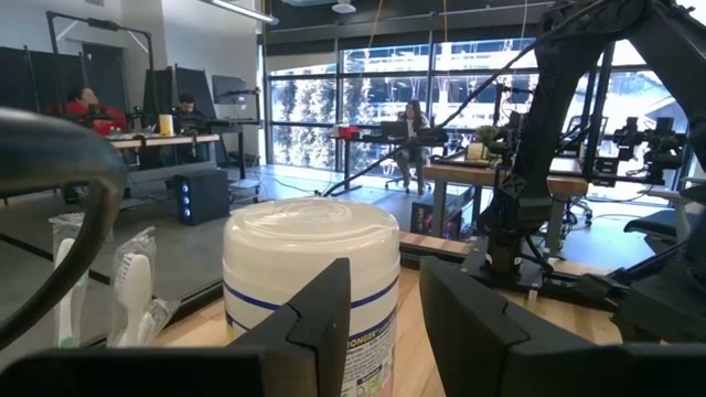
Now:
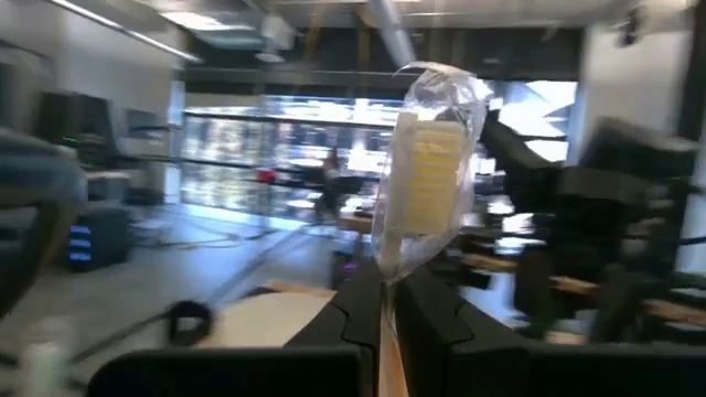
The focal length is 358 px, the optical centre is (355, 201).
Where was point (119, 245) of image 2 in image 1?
[220, 202]
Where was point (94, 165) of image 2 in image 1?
[194, 131]
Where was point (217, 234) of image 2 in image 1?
[305, 191]
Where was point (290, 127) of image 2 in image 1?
[371, 83]
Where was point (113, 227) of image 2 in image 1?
[213, 186]
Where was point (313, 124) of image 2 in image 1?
[393, 76]
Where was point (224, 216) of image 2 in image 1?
[311, 175]
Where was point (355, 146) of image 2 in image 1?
[440, 98]
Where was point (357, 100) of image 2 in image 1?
[440, 47]
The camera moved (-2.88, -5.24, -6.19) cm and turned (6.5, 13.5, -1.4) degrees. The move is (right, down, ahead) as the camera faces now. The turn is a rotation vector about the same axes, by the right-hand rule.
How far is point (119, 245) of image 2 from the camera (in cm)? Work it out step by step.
Match in image 1: (220, 202)
Lens distortion: small
With the camera's turn undone = (220, 202) rotated by (-6.5, -13.5, 1.4) degrees = (110, 241)
Parallax in x = 110 − 119 = -9 px, too small to triangulate
Depth by eye ≈ 323.8 cm
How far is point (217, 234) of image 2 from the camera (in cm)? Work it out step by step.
Match in image 1: (305, 191)
Lens distortion: small
With the camera's turn undone = (305, 191) rotated by (-6.5, -13.5, 1.4) degrees = (214, 230)
Parallax in y = 230 − 234 = -4 px, too small to triangulate
Depth by eye ≈ 441.1 cm
